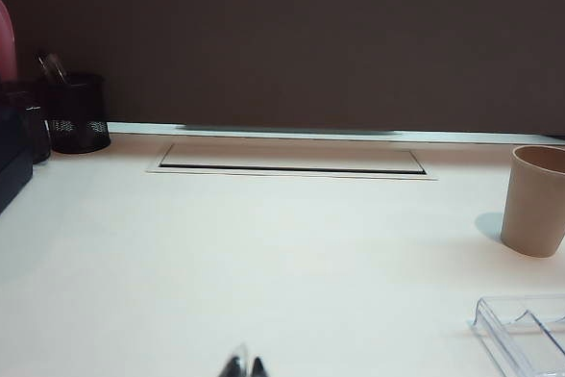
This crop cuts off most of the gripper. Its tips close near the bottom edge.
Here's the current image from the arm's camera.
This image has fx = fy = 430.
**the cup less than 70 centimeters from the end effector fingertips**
Yes.

